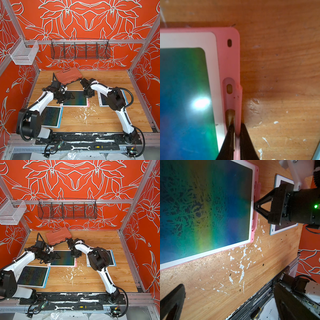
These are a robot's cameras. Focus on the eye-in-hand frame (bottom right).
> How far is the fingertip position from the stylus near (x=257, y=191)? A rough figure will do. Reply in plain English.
About 24 centimetres straight-line.
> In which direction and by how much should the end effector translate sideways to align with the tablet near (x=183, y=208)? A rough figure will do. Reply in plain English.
7 centimetres left or so.
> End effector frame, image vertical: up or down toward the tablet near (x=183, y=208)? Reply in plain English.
Up in the wrist-cam view.
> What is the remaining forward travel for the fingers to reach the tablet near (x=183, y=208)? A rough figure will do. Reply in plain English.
About 9 centimetres.
